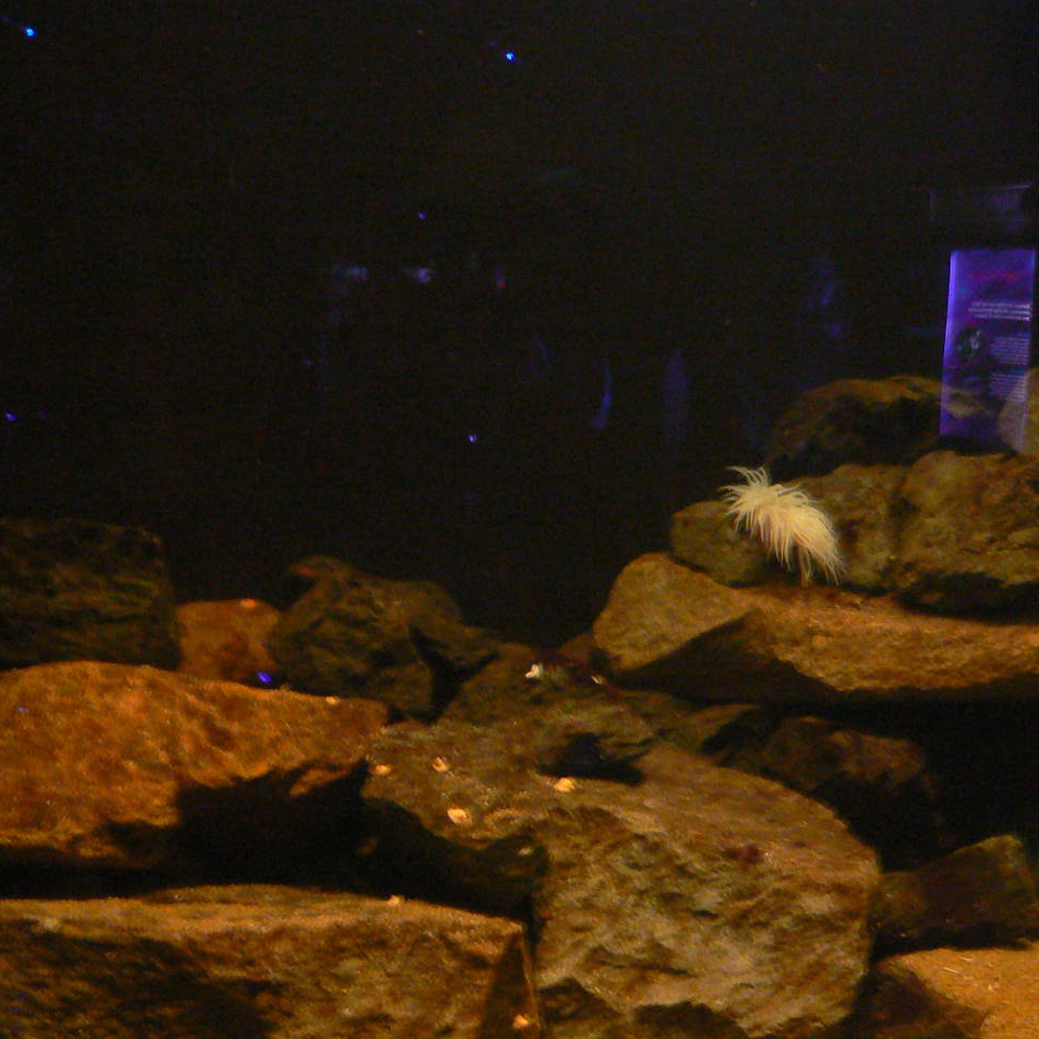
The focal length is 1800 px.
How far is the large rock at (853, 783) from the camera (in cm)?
208.0
